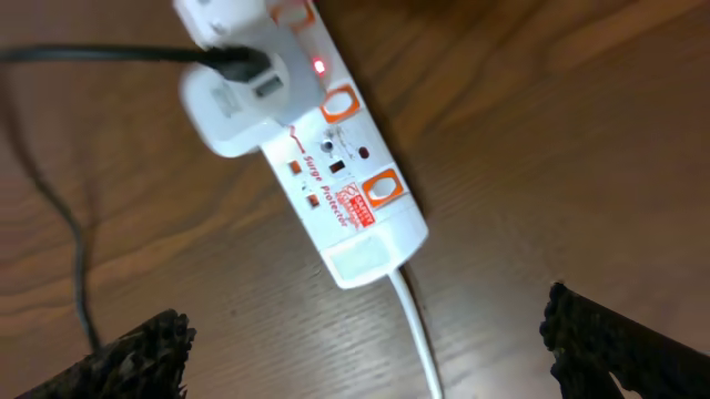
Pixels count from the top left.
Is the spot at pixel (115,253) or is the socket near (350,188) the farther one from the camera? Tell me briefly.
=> the spot at pixel (115,253)
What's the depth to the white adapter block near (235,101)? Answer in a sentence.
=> It's about 17.3 centimeters away.
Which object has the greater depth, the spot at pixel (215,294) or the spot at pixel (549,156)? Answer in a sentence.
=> It's the spot at pixel (215,294).
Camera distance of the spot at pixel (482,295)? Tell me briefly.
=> 23.7 centimeters or so.
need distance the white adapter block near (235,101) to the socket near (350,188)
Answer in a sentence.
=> That's roughly 7.8 centimeters.
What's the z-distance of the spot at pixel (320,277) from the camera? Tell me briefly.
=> Close to 24.9 centimeters.
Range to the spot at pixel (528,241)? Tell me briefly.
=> Roughly 22.7 centimeters from the viewpoint.
